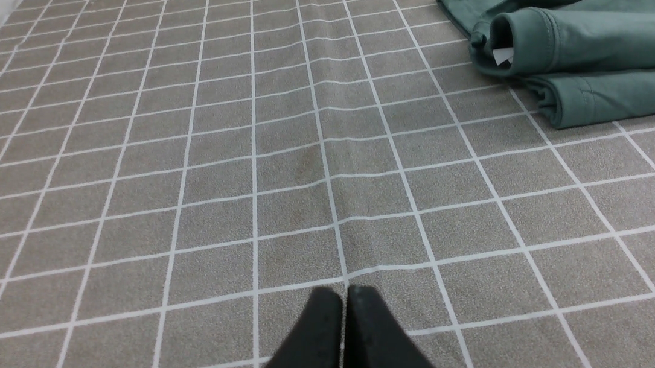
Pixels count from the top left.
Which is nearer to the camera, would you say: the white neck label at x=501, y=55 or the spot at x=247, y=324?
spot at x=247, y=324
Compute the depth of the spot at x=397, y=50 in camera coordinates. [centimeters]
46.6
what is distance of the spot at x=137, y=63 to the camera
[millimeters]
506
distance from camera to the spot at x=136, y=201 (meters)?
0.353
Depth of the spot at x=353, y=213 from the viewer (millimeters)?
316
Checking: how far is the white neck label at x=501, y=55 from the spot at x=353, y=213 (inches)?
6.2
